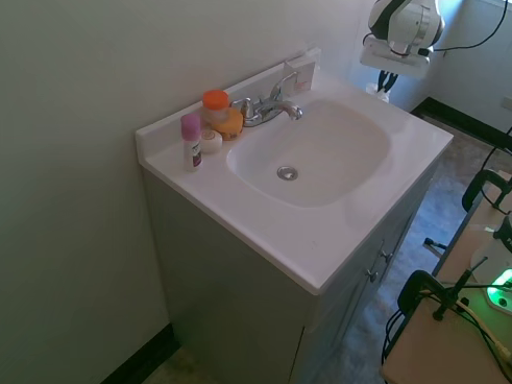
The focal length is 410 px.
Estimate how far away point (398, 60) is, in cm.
117.0
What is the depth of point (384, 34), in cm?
99.1
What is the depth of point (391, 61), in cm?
117.2
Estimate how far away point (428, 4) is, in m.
0.997
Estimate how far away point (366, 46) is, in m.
1.154
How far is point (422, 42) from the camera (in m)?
1.010
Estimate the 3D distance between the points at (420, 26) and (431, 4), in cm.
6.9
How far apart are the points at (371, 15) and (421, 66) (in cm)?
25.1
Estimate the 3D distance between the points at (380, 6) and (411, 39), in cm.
10.9
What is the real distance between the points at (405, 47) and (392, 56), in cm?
5.8
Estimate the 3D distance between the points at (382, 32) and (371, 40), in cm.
17.2
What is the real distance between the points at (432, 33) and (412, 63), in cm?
18.0
